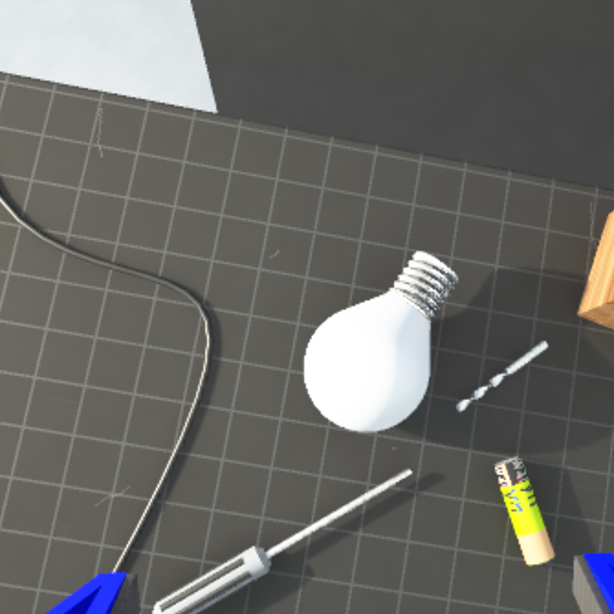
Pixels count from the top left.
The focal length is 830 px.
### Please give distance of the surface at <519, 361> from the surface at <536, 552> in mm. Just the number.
93

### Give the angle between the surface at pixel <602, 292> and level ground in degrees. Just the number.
90

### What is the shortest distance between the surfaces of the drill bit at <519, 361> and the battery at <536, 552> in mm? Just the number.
31

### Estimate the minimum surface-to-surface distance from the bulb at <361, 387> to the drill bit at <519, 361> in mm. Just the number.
28

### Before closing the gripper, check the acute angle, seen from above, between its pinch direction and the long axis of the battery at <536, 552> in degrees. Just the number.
74

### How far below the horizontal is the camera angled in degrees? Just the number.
82

